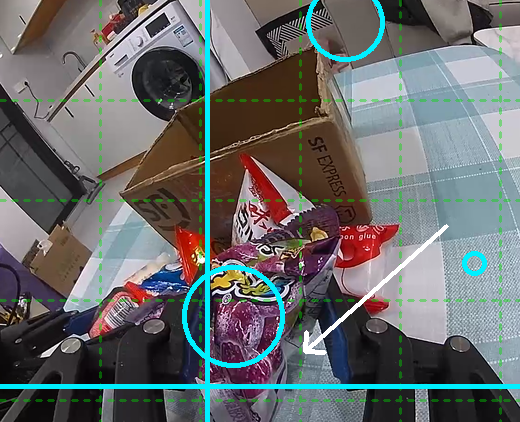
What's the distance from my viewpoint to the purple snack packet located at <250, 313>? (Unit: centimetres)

Its depth is about 9.7cm.

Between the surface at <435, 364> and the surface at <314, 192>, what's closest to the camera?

The closer one is the surface at <435, 364>.

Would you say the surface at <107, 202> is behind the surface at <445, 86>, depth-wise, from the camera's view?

yes

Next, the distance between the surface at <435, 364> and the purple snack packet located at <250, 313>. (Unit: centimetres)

My estimate is 6.4cm.

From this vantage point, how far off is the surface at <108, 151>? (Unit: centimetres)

Around 235.9cm.

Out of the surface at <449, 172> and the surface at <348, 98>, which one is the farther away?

It would be the surface at <348, 98>.

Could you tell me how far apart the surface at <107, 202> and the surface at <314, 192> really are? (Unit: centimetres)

Just about 245.3cm.

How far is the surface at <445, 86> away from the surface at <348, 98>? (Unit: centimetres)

15.4cm

